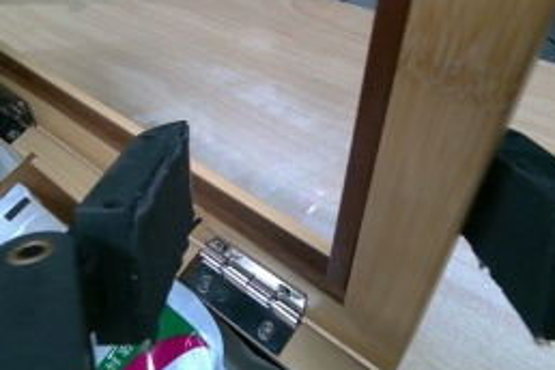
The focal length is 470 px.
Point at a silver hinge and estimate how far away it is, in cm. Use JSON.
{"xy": [237, 287], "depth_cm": 14.0}
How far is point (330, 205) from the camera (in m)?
0.231
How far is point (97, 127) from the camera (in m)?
0.167
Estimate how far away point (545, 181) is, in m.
0.069
